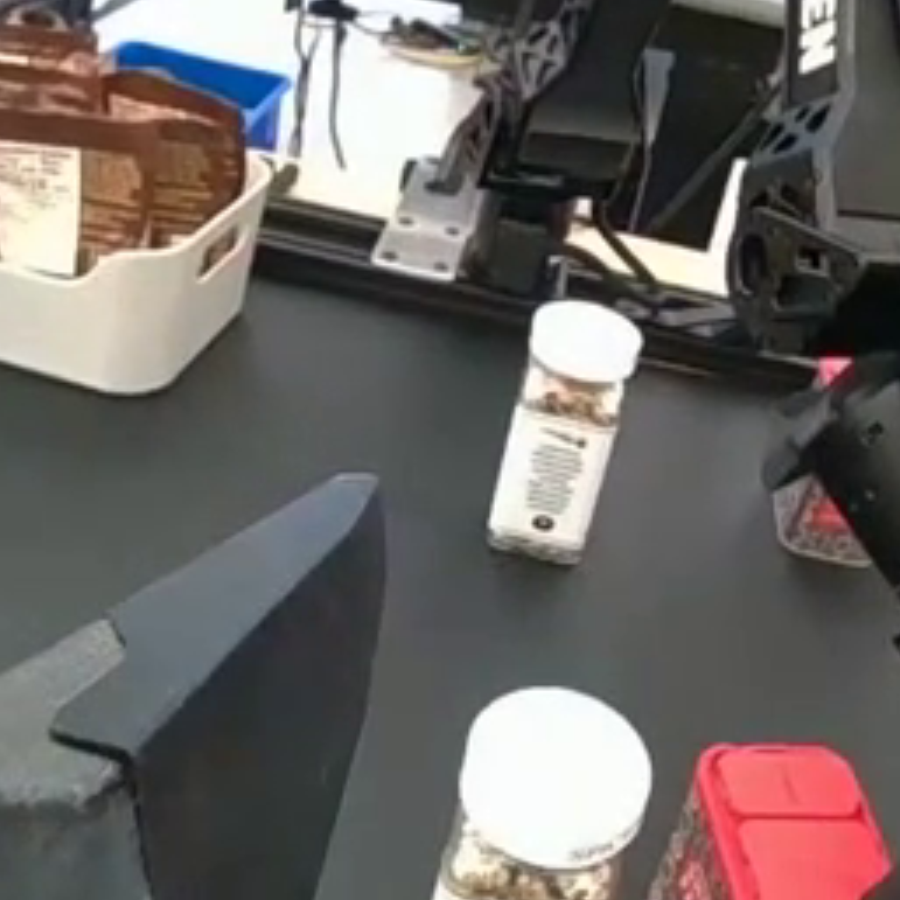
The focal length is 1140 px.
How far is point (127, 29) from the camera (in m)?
3.44
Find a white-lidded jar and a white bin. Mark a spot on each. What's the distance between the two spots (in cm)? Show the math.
White-lidded jar: pixel (558, 775), depth ≈ 26.9 cm
White bin: pixel (106, 330), depth ≈ 51.2 cm
Offset across the image ≈ 23.1 cm
Depth offset = 51.2 - 26.9 = 24.3 cm
Straight-line distance = √(offset across the image² + depth offset²) = √(23.1² + 24.3²) = 33.5 cm
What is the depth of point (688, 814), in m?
0.32
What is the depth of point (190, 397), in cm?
54.6
